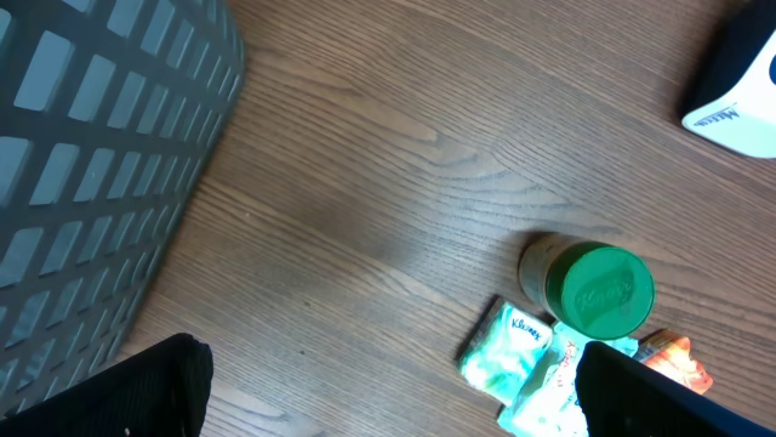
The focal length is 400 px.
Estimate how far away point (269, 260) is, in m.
0.344
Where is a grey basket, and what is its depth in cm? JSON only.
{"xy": [123, 67], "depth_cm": 16.2}
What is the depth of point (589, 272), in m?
0.264
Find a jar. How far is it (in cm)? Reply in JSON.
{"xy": [583, 277], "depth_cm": 26.4}
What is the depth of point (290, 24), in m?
0.331
